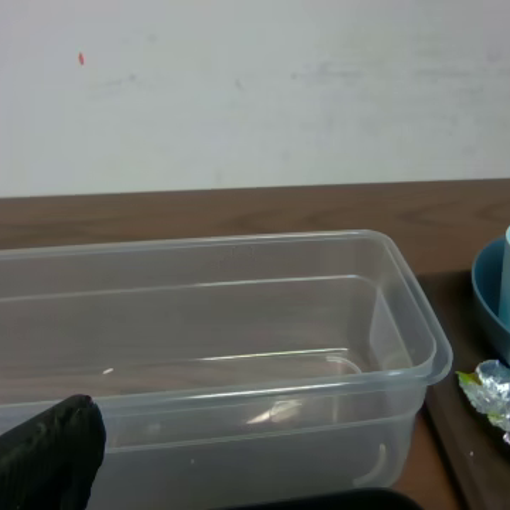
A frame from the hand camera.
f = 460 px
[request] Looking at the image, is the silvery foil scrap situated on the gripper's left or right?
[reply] right
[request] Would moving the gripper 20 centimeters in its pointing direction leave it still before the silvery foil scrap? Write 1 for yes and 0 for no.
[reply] 0
